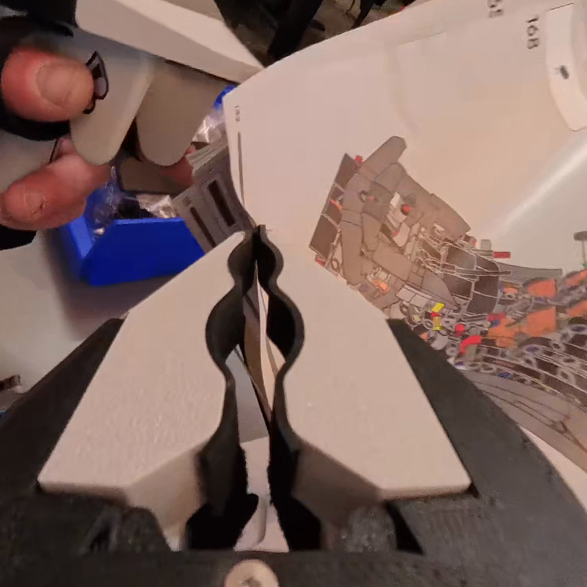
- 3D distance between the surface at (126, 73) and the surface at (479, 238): 14.8 cm.
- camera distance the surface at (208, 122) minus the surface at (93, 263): 5.3 cm.
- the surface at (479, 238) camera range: 19.1 cm.
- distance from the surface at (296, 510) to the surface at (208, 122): 32.5 cm.
